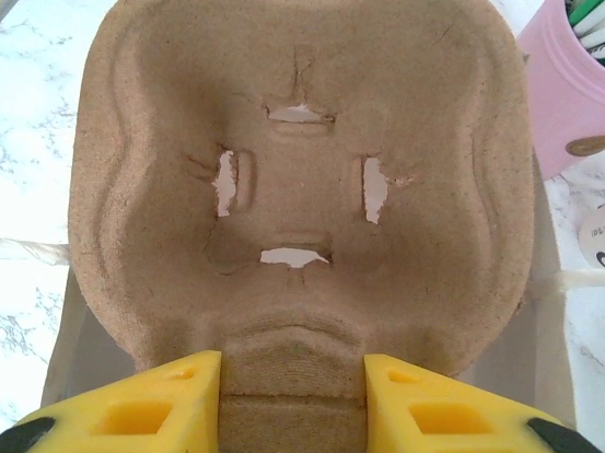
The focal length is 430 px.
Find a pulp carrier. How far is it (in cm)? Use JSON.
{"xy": [301, 162], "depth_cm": 12.2}
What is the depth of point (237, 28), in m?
0.10
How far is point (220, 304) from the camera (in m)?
0.10
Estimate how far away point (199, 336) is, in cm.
9.3
